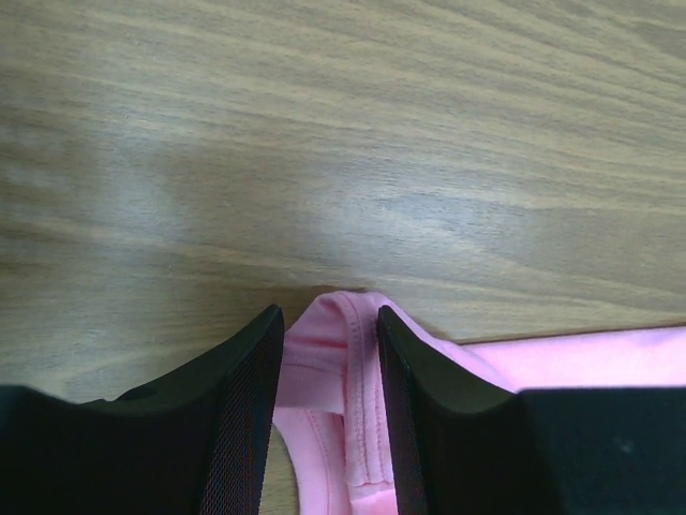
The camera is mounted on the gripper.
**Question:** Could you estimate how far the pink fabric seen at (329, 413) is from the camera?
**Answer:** 16.1 centimetres

